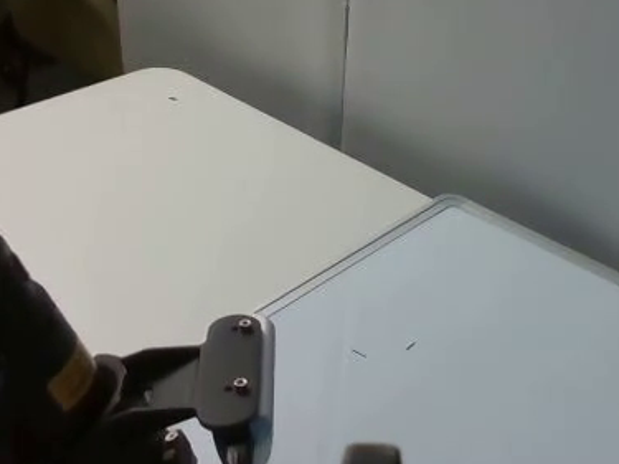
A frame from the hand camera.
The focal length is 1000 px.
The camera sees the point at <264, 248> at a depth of 89.6 cm.
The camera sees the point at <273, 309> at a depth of 81.1 cm.
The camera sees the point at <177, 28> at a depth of 126.4 cm.
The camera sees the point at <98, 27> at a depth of 212.2 cm.
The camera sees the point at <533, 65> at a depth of 88.7 cm.
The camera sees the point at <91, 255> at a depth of 87.3 cm.
